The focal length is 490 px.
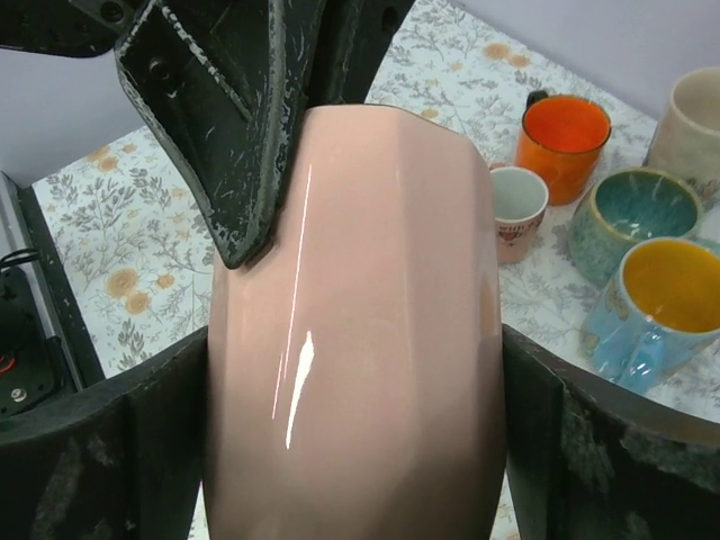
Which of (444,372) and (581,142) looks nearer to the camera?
(444,372)

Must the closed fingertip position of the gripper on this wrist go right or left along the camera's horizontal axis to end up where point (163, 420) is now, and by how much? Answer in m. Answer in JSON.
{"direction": "left", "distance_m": 0.040}

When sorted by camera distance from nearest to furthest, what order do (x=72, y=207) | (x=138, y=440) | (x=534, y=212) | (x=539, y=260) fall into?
(x=138, y=440)
(x=534, y=212)
(x=539, y=260)
(x=72, y=207)

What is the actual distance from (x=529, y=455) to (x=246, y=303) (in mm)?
74

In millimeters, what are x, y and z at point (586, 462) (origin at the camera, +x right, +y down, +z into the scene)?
(39, 33, 83)

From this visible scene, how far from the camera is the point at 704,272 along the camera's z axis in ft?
1.232

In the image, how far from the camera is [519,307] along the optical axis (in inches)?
19.41

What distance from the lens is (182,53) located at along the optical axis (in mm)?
144

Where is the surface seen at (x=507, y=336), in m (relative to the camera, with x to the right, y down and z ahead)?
(0.039, 0.018, 0.129)

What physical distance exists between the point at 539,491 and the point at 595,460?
0.030m

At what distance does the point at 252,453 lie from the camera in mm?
103

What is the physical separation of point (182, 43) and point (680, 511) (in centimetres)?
15.7

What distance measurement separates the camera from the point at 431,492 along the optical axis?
0.100 metres

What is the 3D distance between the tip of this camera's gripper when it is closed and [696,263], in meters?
0.352

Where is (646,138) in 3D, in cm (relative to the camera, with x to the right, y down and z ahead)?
(34.8, -15.9, 59.1)

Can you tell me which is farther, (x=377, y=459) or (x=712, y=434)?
(x=377, y=459)

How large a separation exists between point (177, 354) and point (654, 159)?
50.3 centimetres

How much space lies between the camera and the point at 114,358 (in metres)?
0.522

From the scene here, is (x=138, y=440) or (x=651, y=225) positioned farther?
(x=651, y=225)

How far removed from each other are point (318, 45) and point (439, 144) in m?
0.040

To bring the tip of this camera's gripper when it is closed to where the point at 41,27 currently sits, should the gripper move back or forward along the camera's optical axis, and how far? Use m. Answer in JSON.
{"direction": "forward", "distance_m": 0.062}

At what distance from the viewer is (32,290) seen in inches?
22.95

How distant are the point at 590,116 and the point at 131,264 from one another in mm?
552

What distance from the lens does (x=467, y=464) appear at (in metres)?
0.105

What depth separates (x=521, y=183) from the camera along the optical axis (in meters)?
0.475

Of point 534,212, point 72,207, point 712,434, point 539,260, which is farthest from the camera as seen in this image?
point 72,207

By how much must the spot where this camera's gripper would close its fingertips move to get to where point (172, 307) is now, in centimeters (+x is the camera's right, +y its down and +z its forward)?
(-21.0, 2.3, 39.9)
